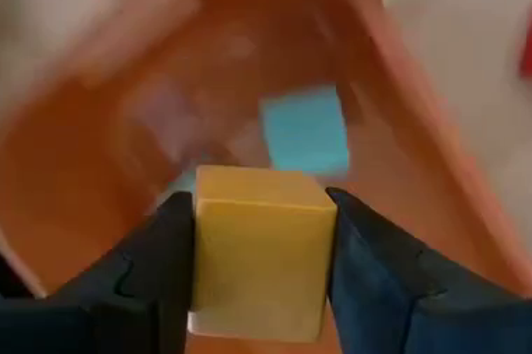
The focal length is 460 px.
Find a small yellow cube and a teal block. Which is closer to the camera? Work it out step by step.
Small yellow cube: at (266, 210), depth ≈ 9.2 cm
Teal block: at (304, 126), depth ≈ 17.6 cm
Comparison: 9.2 < 17.6
Closer: small yellow cube
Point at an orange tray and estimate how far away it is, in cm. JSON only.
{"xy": [263, 24], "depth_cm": 19.7}
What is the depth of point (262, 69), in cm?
20.3
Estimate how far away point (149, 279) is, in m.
0.065
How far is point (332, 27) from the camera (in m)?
0.195
